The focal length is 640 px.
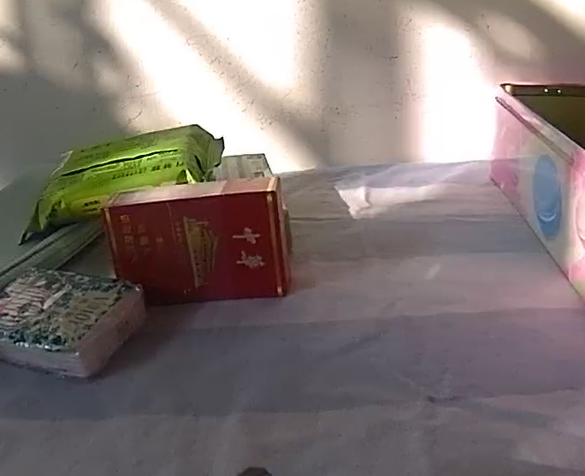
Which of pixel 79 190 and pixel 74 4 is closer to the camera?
pixel 79 190

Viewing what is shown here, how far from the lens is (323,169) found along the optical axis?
0.512 m

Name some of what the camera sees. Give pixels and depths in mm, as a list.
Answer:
- red box [199, 242]: 314 mm
- green packet [127, 174]: 377 mm

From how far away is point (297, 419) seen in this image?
23.5 centimetres

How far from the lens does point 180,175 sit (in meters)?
0.373

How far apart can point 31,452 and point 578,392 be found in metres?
0.220

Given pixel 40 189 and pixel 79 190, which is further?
pixel 40 189

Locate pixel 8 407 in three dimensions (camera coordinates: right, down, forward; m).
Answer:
(-0.129, 0.069, 0.258)

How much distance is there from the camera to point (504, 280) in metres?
0.315

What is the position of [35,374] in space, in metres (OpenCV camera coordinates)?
(-0.123, 0.059, 0.279)

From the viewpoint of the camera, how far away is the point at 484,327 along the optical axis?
276 millimetres

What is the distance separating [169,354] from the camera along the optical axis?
11.17 inches

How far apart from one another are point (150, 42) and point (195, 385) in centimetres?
32.1

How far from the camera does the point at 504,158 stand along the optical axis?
16.98 inches

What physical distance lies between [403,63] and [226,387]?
326 millimetres

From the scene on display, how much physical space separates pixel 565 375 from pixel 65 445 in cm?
20.4

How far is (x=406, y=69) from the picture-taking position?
0.491m

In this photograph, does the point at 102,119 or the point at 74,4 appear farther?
the point at 102,119
